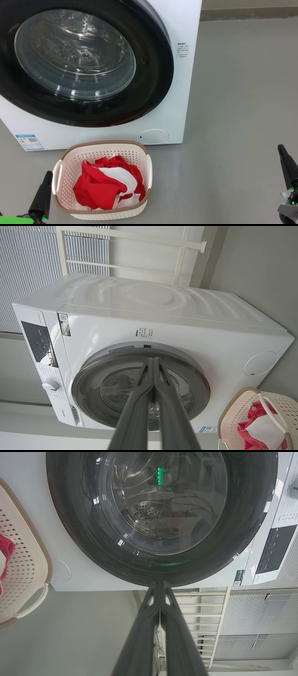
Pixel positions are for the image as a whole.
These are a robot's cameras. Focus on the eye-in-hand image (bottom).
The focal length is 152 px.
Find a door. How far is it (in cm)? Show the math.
Pixel: (239, 533)
Endpoints: (60, 519), (263, 519)
Size in the image = 263 − 60 = 203 px
True size ≈ 43.7 cm
Distance = focal length × true size ÷ size in the image = 152 × 43.7 ÷ 203 = 32.7 cm
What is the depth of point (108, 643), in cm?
97.2
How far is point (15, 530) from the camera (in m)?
0.338
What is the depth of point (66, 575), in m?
0.475
